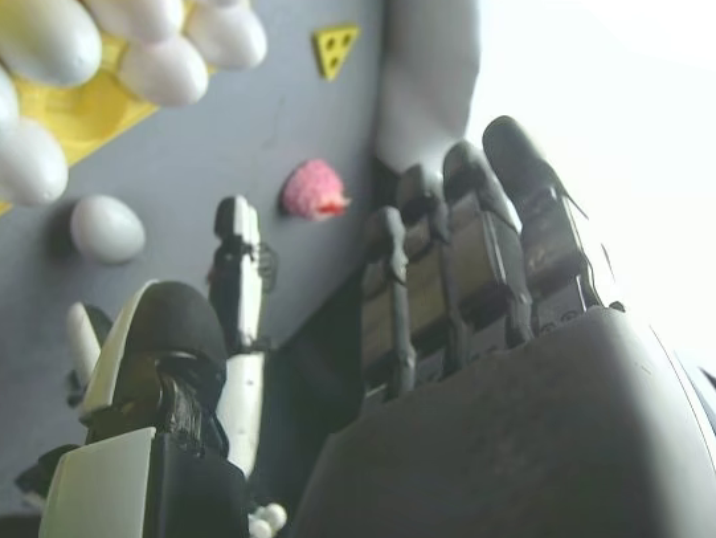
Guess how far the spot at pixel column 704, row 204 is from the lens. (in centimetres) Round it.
It's roughly 38 centimetres from the lens.
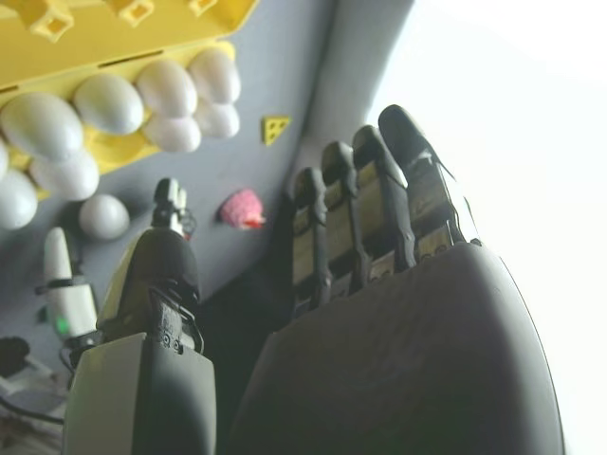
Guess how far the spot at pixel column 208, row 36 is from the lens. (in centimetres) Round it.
It's roughly 25 centimetres from the lens.
